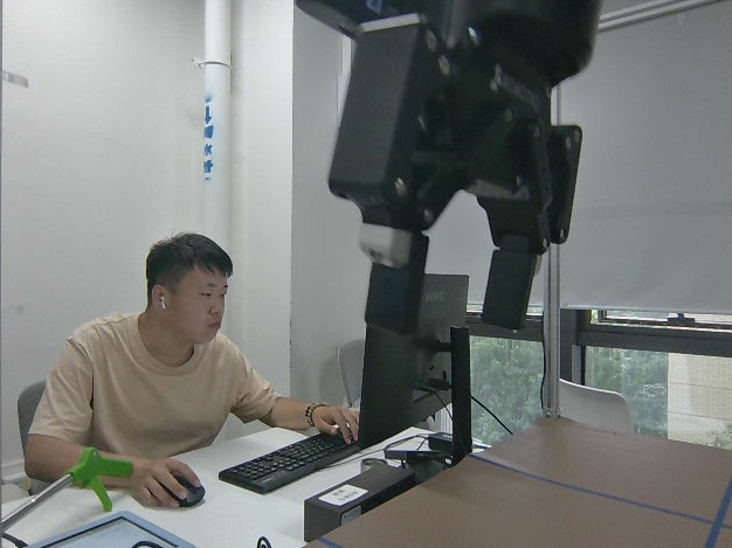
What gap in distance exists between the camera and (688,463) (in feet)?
3.273

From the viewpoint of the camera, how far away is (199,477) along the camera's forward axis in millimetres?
1154

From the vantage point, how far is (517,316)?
277 mm

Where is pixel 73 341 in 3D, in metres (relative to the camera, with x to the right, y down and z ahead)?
(-0.668, 0.155, 1.233)

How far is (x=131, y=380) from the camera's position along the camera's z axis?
124.5cm

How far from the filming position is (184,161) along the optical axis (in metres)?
2.422

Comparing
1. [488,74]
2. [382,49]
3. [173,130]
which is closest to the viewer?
[382,49]

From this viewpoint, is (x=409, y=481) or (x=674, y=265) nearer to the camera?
(x=409, y=481)

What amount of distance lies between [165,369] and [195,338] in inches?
5.11

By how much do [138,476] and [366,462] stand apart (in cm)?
46.2

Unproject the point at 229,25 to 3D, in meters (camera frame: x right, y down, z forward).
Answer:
(-0.605, -1.106, 2.410)

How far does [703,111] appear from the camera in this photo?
2.155 metres

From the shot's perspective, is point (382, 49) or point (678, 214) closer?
point (382, 49)

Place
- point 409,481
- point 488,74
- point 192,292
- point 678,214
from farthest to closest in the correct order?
1. point 678,214
2. point 192,292
3. point 409,481
4. point 488,74

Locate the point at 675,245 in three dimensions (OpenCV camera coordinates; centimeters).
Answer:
(125.8, -11.4, 221.1)

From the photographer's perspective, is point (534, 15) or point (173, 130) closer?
point (534, 15)

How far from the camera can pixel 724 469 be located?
0.967m

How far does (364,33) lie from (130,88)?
236.2cm

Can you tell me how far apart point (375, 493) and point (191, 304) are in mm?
586

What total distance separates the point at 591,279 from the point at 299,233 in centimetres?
129.1

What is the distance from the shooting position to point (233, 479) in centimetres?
112.0

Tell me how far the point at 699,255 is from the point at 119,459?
7.116 feet

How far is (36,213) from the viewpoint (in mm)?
1981
